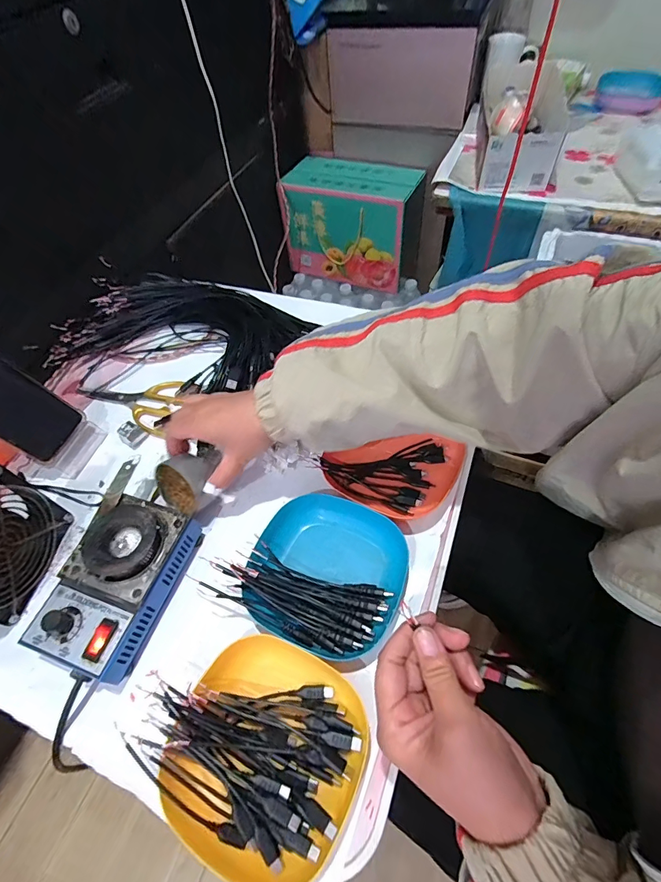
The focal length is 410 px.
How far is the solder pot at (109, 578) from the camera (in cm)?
38.9
